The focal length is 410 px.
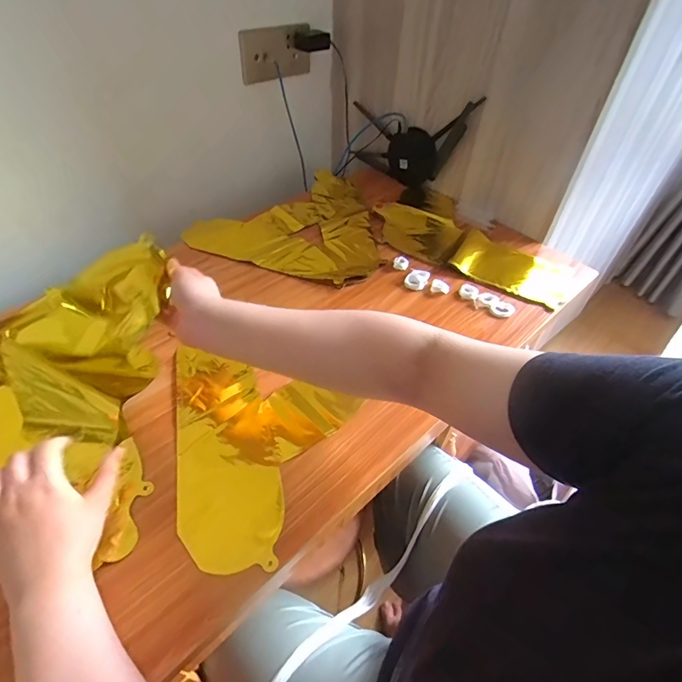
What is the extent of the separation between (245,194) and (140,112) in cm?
29.5

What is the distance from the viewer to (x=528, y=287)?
68.3cm

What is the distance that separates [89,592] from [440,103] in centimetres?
89.7

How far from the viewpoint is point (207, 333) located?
17.08 inches

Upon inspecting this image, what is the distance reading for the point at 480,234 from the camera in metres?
0.775

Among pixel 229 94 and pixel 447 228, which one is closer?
pixel 447 228

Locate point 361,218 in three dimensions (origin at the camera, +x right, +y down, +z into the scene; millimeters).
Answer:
(40, -239, 806)

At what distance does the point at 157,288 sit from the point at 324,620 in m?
0.501

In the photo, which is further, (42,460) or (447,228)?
(447,228)

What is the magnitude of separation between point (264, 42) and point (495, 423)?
2.756ft

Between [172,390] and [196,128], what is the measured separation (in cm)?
72.8

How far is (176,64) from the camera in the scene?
2.983 ft

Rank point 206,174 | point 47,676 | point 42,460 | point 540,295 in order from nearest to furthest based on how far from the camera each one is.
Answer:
1. point 47,676
2. point 42,460
3. point 540,295
4. point 206,174

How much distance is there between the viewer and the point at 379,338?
39.9cm

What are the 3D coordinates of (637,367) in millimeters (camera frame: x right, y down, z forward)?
(194, 17, 270)

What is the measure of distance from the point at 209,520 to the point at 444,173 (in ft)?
2.677

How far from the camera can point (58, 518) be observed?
14.16 inches

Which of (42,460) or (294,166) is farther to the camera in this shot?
(294,166)

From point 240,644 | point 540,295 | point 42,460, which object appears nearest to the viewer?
point 42,460

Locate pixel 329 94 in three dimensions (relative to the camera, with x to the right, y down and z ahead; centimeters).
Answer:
(-2.7, -59.1, 98.8)

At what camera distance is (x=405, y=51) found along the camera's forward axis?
78.7cm

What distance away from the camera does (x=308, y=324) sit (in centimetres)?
41.8

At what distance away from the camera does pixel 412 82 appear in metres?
0.815
